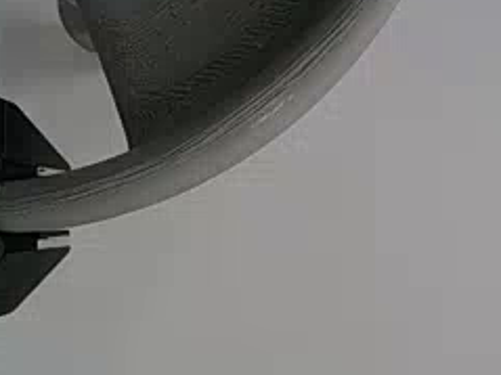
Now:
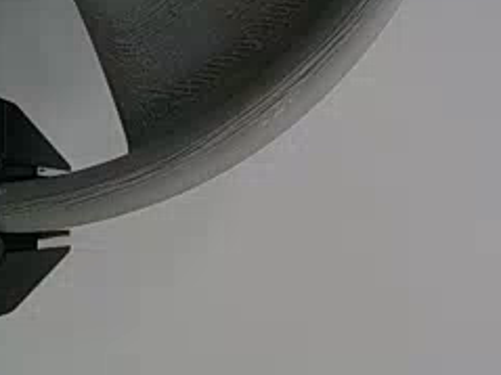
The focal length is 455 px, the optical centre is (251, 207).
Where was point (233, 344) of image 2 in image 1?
[228, 324]
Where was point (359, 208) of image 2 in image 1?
[316, 226]
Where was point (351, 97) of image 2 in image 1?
[310, 149]
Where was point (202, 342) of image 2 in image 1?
[206, 323]
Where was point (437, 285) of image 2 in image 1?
[372, 281]
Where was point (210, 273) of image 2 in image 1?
[212, 273]
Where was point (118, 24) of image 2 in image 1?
moved
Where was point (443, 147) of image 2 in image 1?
[375, 183]
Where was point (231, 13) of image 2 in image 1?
moved
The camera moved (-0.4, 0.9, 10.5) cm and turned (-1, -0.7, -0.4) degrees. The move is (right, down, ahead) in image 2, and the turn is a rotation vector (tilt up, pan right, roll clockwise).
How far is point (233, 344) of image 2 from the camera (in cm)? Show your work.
Same point in image 1: (228, 324)
Lens distortion: small
With the camera's turn undone = (228, 324) rotated by (1, 0.7, 0.4) degrees = (233, 315)
Shift in y = 315 - 344 = -29 px
Pixels from centre = 315 - 207 = 108 px
Depth = (focal length · move down - pixels from centre · move ahead) / shift = (455 · 0.9 - 108 · 10.5) / (-29) = (409.5 - 1134) / (-29) = -724.5 / (-29) = 25.0 cm
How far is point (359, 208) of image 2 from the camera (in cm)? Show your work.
Same point in image 1: (316, 226)
Lens distortion: small
With the camera's turn undone = (316, 226) rotated by (1, 0.7, 0.4) degrees = (322, 219)
Shift in x = 322 - 359 = -37 px
Pixels from centre = 322 - 251 = 71 px
Depth = (focal length · move right - pixels from centre · move ahead) / shift = (455 · (-0.4) - 71 · 10.5) / (-37) = (-182 - 745.5) / (-37) = -927.5 / (-37) = 25.1 cm
